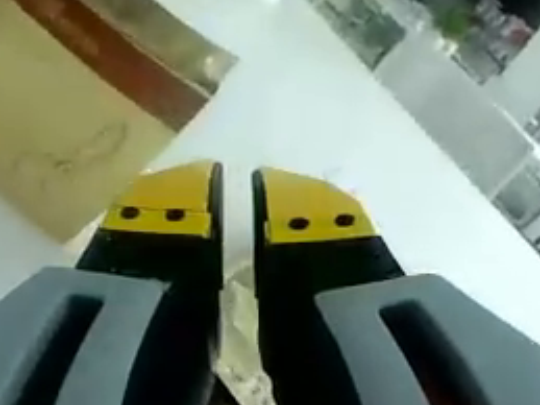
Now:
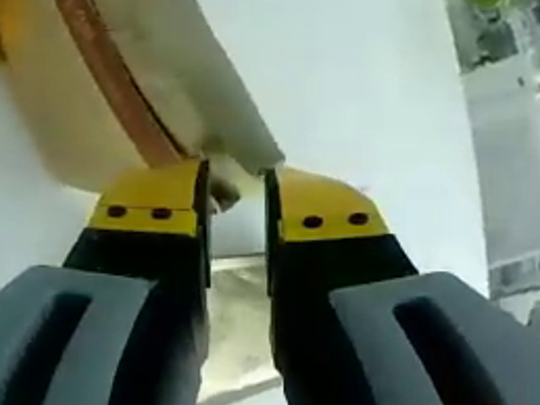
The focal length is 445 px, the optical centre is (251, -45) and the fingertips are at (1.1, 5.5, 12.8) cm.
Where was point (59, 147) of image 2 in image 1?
[45, 211]
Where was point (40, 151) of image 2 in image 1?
[26, 216]
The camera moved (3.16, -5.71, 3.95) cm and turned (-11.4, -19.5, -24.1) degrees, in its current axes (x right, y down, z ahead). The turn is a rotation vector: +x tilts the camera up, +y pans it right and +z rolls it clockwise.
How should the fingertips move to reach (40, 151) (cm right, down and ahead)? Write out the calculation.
In image 1: (26, 216)
Lens distortion: noticeable, but triangulation still works here
Without the rotation = (26, 216) rotated by (11.4, 19.5, 24.1) degrees = (147, 24)
Shift in y = 24 − 151 = -127 px
Pixels from centre = 24 − (-45) = 69 px
Depth = (focal length × move down − pixels from centre × move ahead) / shift = (445 × (-5.71) − 69 × 3.95) / (-127) = (-2540.95 − 272.55) / (-127) = -2813.5 / (-127) = 22.2 cm
Right of the camera ≈ -12.5 cm
Down from the camera ≈ 11.5 cm
From the fingertips = (right, down, depth) − fingertips = (-12.5, 11.5, 22.2) − (1.1, 5.5, 12.8) = (-13.6, 6.0, 9.4) cm
Would closing now pinch that exact spot? no
